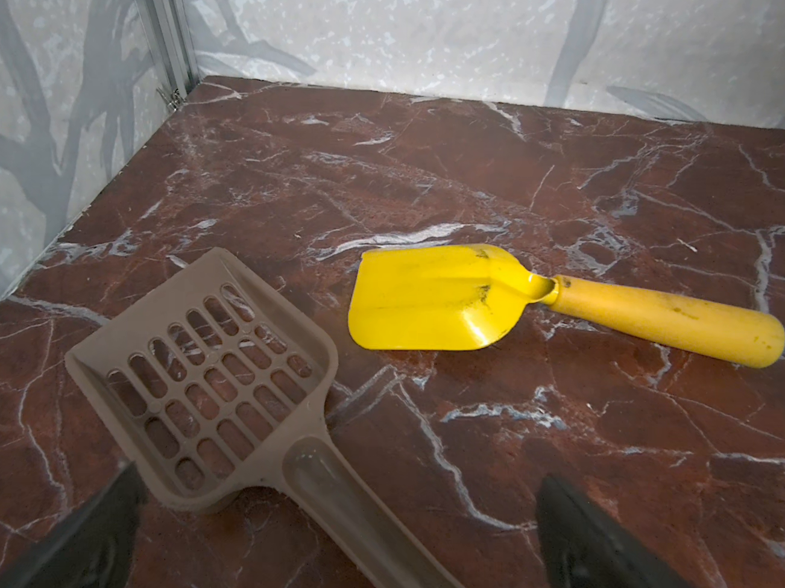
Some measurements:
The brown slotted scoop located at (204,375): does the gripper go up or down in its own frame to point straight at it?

down

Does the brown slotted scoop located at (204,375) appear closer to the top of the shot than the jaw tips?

Yep.

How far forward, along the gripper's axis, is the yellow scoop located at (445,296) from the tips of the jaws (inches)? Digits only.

4.4

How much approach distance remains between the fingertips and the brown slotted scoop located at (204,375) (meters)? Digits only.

0.095

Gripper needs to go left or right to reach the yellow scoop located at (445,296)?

right

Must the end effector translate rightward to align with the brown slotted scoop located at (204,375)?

Nope.

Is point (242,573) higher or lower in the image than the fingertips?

Lower.

